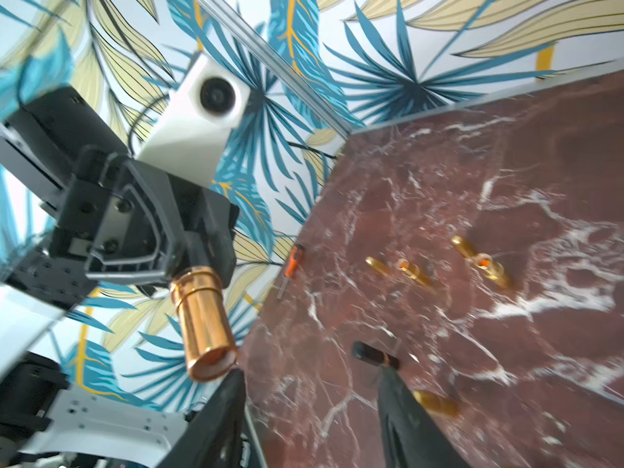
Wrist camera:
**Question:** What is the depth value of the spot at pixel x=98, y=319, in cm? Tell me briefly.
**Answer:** That's 63.6 cm.

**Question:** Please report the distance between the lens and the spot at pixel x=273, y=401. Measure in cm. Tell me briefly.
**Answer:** It's 54.1 cm away.

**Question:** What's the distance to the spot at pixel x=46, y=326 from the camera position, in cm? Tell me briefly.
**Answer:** Close to 24.5 cm.

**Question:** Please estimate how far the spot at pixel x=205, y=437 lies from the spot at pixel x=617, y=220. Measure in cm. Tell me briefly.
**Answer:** Approximately 39.2 cm.

